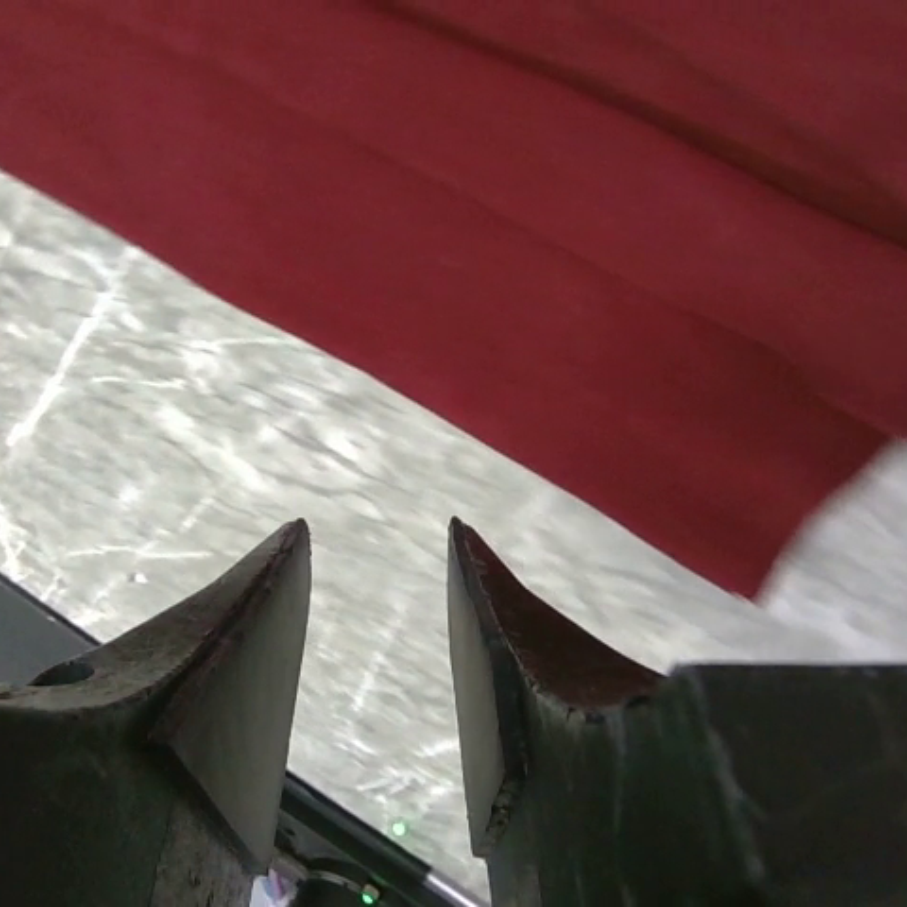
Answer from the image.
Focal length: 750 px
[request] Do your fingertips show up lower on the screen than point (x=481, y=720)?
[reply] No.
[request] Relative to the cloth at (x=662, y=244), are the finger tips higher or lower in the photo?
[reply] In the photo, the finger tips appear lower than the cloth at (x=662, y=244).
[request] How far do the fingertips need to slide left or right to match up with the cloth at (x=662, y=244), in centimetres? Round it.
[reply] Roughly 6cm right for the cloth at (x=662, y=244).
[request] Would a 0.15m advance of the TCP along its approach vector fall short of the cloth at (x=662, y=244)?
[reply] No
